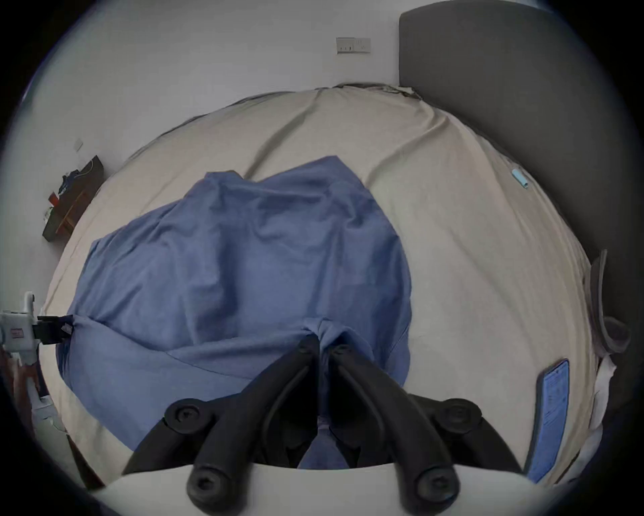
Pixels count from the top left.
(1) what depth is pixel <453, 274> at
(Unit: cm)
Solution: 15.1 centimeters.
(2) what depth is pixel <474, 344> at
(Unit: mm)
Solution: 115 millimeters.
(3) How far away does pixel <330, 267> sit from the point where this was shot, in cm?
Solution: 15.2 centimeters.
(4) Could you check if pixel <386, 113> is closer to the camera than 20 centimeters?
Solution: No.
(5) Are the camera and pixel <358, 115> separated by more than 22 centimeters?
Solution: Yes.
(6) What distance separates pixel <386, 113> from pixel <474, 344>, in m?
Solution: 0.546 meters.
